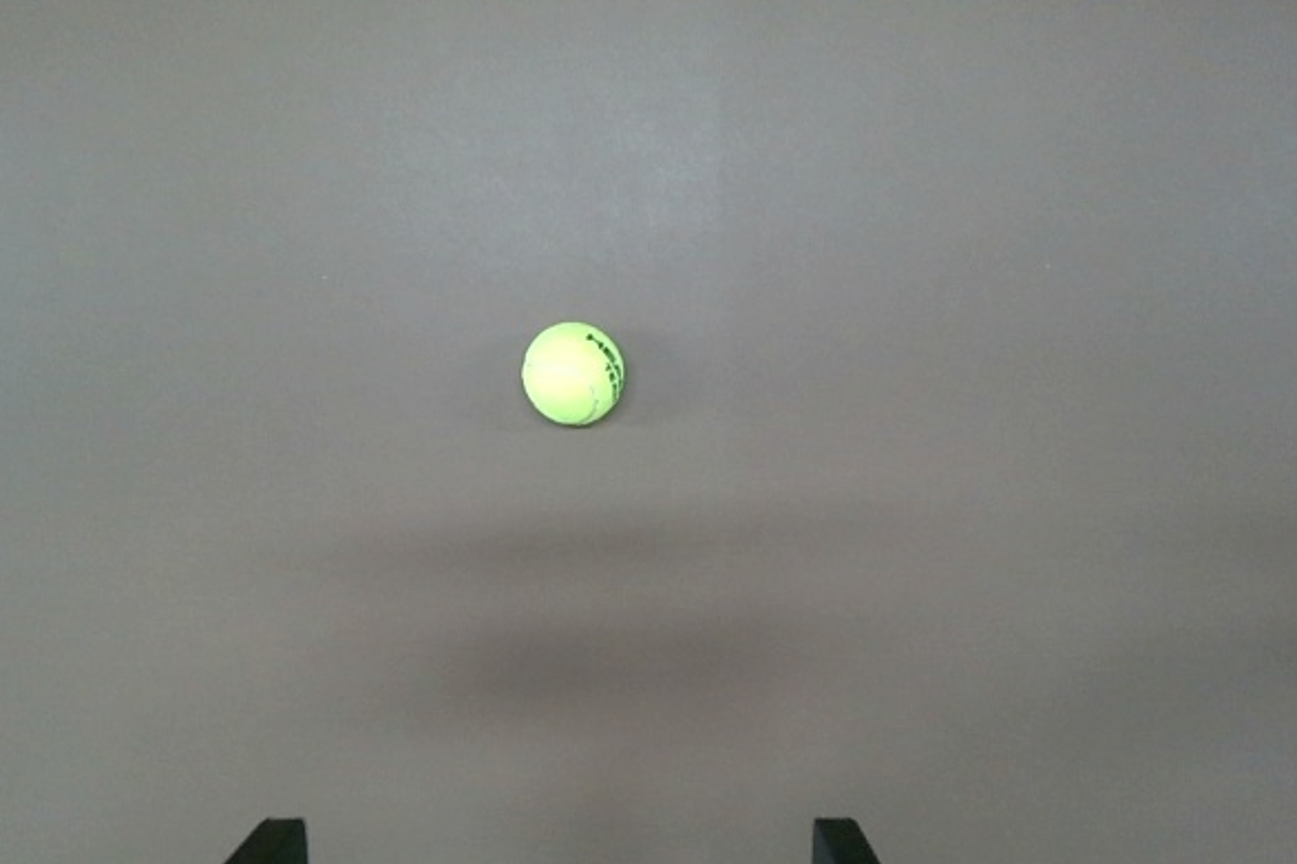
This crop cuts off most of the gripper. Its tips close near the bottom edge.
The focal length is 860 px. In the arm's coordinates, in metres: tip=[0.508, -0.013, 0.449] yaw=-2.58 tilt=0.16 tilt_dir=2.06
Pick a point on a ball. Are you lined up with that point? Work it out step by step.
Ball: pixel (571, 376)
Where the gripper would land: (608, 440)
Gap right in the image ≈ -0.021 m
Gap up in the image ≈ 0.050 m
Image right, in the arm's axes = (cos(yaw), sin(yaw)) = (cos(-2.58), sin(-2.58)) = (-0.846, -0.533)
Image up, in the arm's axes = (-sin(yaw), cos(yaw)) = (0.533, -0.846)
Move = gap right · image right + gap up · image up = -0.021 · (-0.846, -0.533) + 0.050 · (0.533, -0.846) = (0.044, -0.031) m
New position = tip + move = (0.508, -0.013) + (0.044, -0.031) = (0.552, -0.044) m
Distance to move = √(0.044² + (-0.031)²) = 0.054 m
Lined up (within 0.02 m)? 0.054 ≥ 0.02, so no
